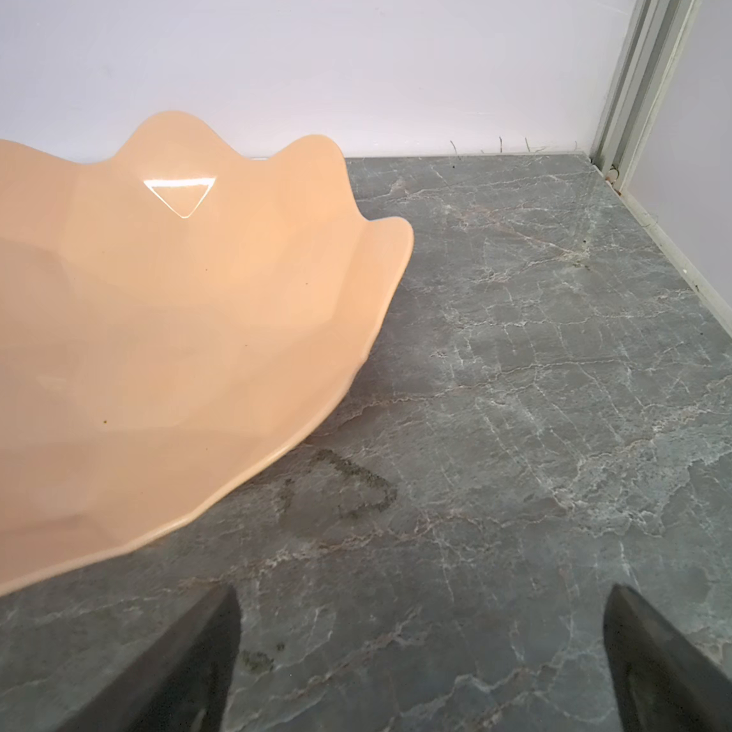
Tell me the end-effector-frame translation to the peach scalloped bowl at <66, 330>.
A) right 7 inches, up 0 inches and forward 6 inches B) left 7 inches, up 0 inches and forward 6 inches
B
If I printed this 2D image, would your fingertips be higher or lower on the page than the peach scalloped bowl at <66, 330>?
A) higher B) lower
B
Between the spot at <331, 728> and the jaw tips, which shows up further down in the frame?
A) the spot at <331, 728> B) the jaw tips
A
